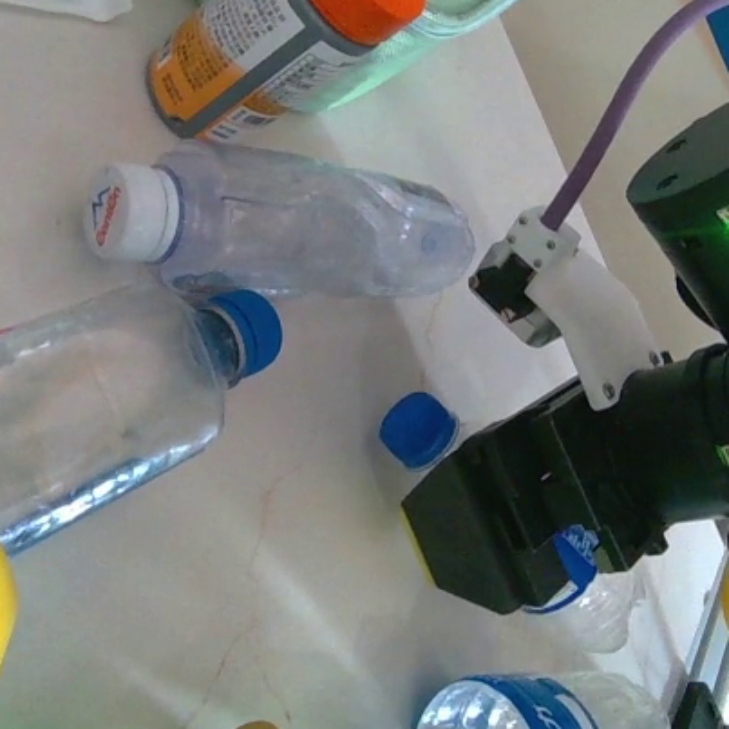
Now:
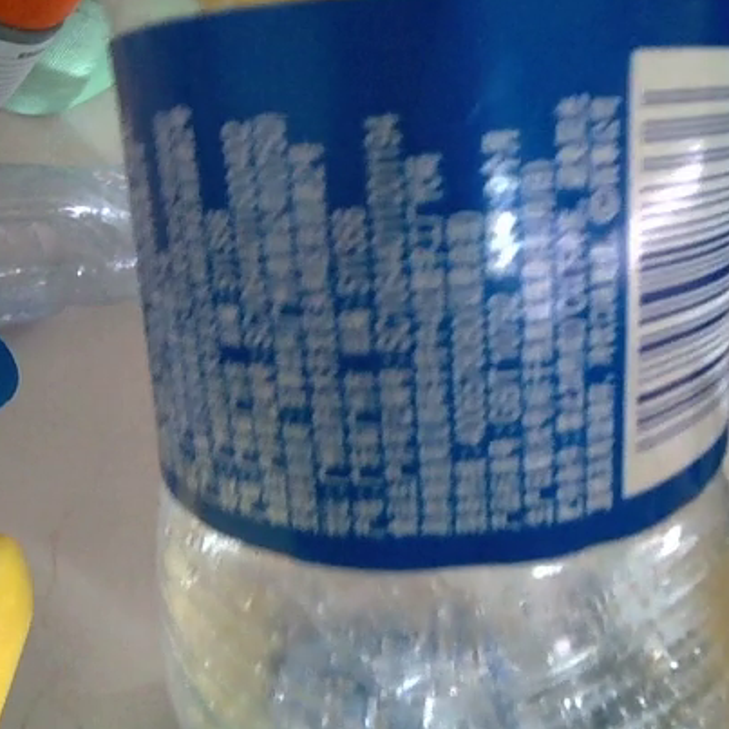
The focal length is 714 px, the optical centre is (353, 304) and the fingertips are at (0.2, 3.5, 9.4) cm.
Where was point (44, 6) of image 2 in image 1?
[383, 26]
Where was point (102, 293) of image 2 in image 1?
[347, 286]
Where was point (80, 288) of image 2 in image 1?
[335, 277]
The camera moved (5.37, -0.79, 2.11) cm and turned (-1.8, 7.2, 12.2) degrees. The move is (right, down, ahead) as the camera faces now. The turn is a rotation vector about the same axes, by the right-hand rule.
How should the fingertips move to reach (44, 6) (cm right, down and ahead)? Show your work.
Match in image 1: (383, 26)
Lens distortion: small
Corrected for the turn = (383, 26) rotated by (1.8, -7.2, -12.2) degrees = (230, 7)
Parallax in x = 230 - 44 = 186 px
Pixels from centre = 230 - 353 = -123 px
Depth = (focal length * move right - pixels from centre * move ahead) / parallax = (714 * 5.37 - (-123) * 2.11) / 186 = (3834.18 - (-259.53)) / 186 = 4093.71 / 186 = 22.0 cm
Right of the camera = (x - centre x) * depth / focal length = (44 - 353) * 22.0 / 714 = -9.5 cm
Down from the camera = (y - centre y) * depth / focal length = (6 - 304) * 22.0 / 714 = -9.2 cm
From the fingertips = (right, down, depth) - fingertips = (-9.5, -9.2, 22.0) - (0.2, 3.5, 9.4) = (-9.7, -12.7, 12.6) cm
Would the fingertips close on that exact spot? no
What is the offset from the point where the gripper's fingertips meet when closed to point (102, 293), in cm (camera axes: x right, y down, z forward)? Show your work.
Match in image 1: (347, 286)
Lens distortion: small
Corrected for the turn = (347, 286) rotated by (1.8, -7.2, -12.2) degrees = (251, 275)
Parallax in x = 251 - 102 = 149 px
Pixels from centre = 251 - 353 = -102 px
Depth = (focal length * move right - pixels from centre * move ahead) / parallax = (714 * 5.37 - (-102) * 2.11) / 149 = (3834.18 - (-215.22)) / 149 = 4049.4 / 149 = 27.2 cm
Right of the camera = (x - centre x) * depth / focal length = (102 - 353) * 27.2 / 714 = -9.6 cm
Down from the camera = (y - centre y) * depth / focal length = (293 - 304) * 27.2 / 714 = -0.4 cm
From the fingertips = (right, down, depth) - fingertips = (-9.6, -0.4, 27.2) - (0.2, 3.5, 9.4) = (-9.8, -3.9, 17.8) cm
Would the fingertips close on that exact spot? no
